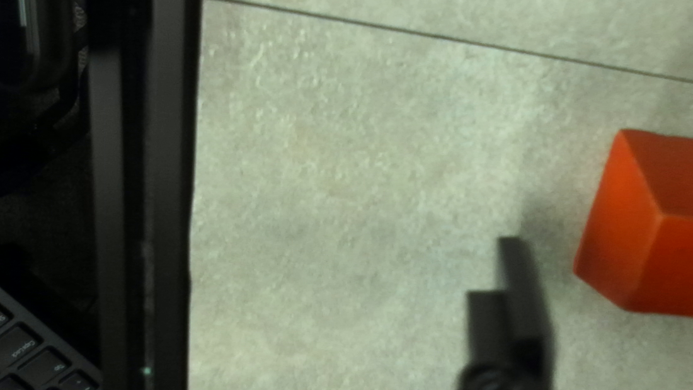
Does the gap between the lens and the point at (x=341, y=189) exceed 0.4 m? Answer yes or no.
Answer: No.
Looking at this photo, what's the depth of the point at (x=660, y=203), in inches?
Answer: Maybe 5.3 in.
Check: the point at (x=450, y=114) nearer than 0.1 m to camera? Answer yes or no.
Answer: No.
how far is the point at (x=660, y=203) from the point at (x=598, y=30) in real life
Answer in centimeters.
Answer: Close to 4.1 cm.
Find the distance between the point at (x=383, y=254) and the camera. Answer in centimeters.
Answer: 16.8 cm from the camera.
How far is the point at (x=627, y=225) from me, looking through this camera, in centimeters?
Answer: Around 14.4 cm.
